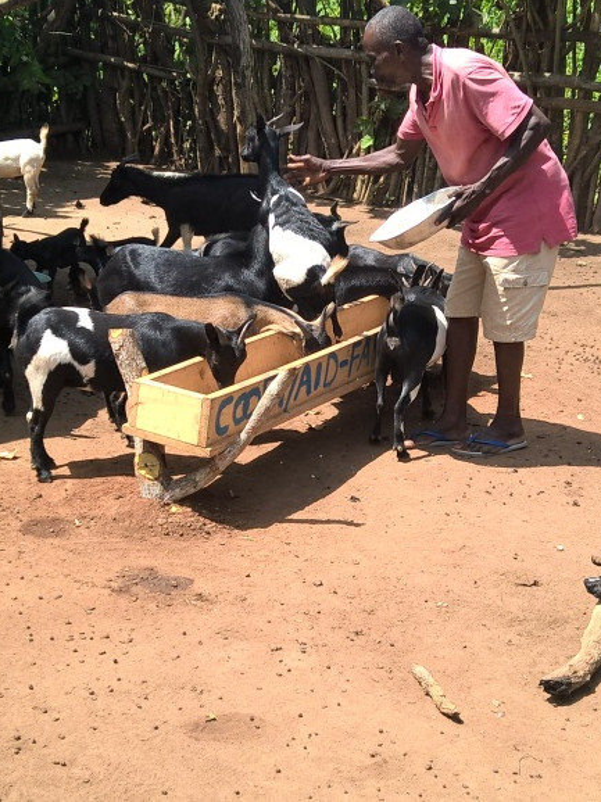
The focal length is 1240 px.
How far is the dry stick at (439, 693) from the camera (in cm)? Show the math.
Edges: (412, 665), (458, 722)
Physical span: about 24.0 cm
Apparent span = sqrt((458 - 412)^2 + (722 - 665)^2) = 73 px
Distance = focal length * physical span / apparent span = 1240 * 24.0 / 73 = 407.7 cm
